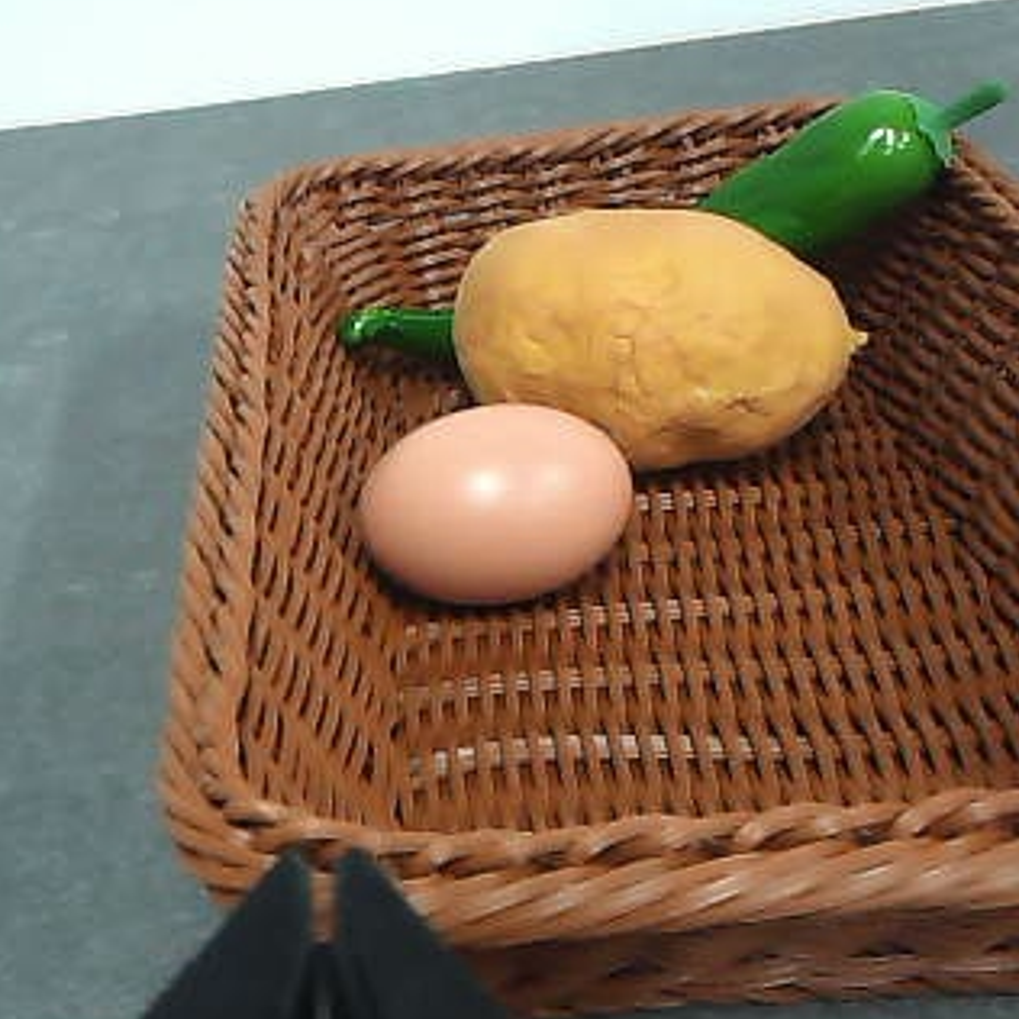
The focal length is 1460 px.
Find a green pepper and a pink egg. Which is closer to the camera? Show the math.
Green pepper: pixel (875, 153), depth: about 36.9 cm
Pink egg: pixel (498, 501), depth: about 30.7 cm
Comparison: 30.7 < 36.9
Answer: pink egg
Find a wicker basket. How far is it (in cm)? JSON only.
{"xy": [939, 694], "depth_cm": 29.0}
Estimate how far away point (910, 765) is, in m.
0.28
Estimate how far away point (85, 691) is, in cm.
34.0
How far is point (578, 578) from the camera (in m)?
0.32
